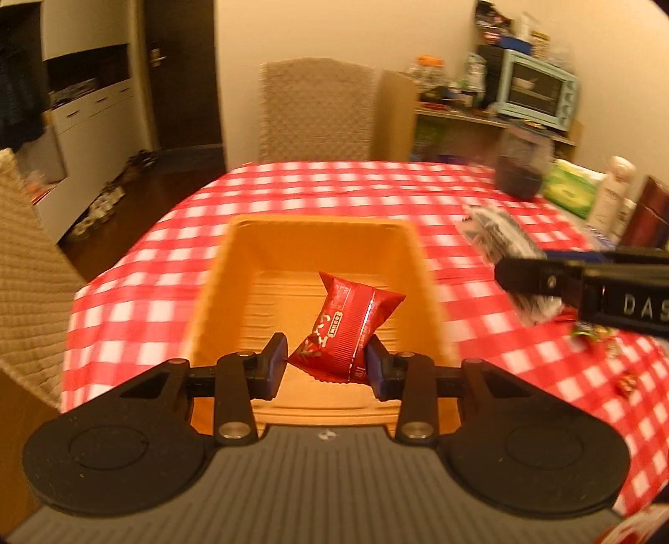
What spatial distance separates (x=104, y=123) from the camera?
1.843m

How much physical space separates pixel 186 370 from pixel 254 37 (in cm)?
140.8

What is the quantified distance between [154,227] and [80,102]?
83.04 inches

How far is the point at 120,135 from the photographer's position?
2124 mm

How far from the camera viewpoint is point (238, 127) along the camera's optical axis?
51.25 inches

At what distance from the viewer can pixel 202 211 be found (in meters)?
0.482

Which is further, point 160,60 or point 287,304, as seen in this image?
point 160,60

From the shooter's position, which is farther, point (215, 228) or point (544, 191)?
point (544, 191)

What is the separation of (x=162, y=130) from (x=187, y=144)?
33.1cm

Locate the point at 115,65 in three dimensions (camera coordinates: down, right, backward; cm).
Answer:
(-175.8, -187.5, -186.5)

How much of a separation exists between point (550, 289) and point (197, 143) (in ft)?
10.734

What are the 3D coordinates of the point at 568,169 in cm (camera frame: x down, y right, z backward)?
(-22.2, 57.3, -54.6)

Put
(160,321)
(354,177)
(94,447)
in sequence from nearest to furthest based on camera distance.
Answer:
(94,447)
(160,321)
(354,177)

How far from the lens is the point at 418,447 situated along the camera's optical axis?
0.056m

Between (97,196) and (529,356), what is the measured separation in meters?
2.632

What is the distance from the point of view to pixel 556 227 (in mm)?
493

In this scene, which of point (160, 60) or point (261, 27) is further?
point (160, 60)

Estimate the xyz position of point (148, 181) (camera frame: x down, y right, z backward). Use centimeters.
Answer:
(-70.4, -152.1, -229.3)

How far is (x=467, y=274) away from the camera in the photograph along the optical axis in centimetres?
38.3

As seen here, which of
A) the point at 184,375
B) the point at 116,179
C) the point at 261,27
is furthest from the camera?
the point at 116,179

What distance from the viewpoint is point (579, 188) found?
1.750 feet

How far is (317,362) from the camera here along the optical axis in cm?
13.6

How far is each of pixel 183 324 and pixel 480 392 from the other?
30.7 centimetres
